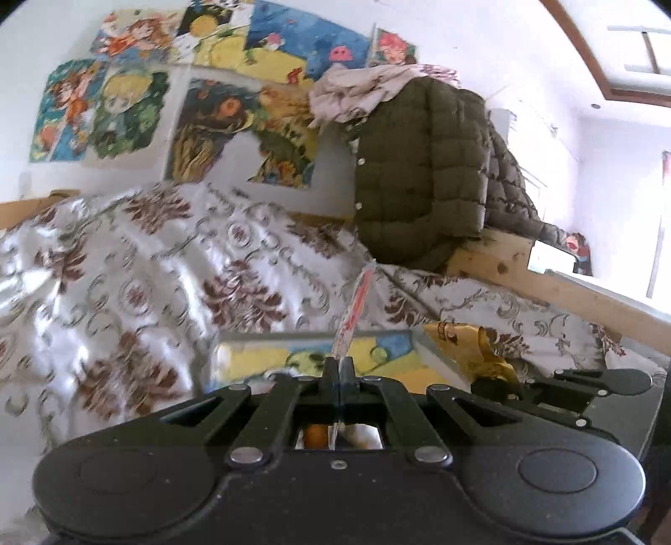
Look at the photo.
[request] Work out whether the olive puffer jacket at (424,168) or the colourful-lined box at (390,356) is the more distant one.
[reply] the olive puffer jacket
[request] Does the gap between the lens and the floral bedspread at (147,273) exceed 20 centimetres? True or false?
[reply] true
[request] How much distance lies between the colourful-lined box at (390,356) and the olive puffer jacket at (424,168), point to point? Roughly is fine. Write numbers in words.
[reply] fifty-four centimetres
